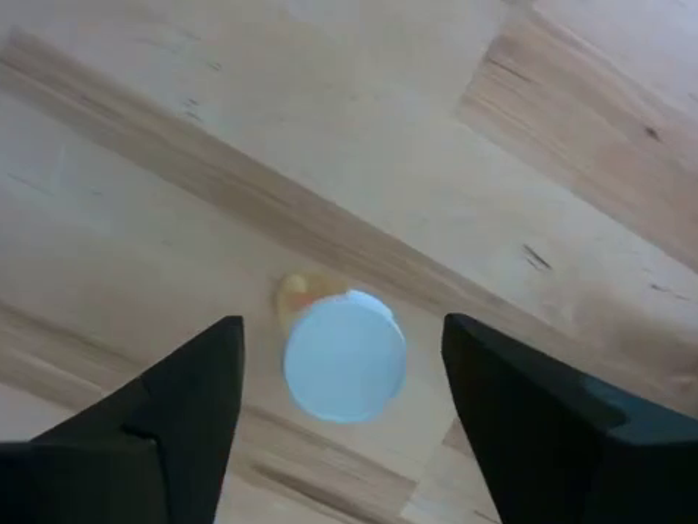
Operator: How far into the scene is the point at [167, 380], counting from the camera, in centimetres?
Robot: 7.2 centimetres
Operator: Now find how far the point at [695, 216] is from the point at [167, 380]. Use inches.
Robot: 7.4 inches
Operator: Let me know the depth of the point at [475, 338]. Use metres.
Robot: 0.092 metres
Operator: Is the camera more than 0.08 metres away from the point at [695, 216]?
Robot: yes
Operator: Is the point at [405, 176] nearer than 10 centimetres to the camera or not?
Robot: no
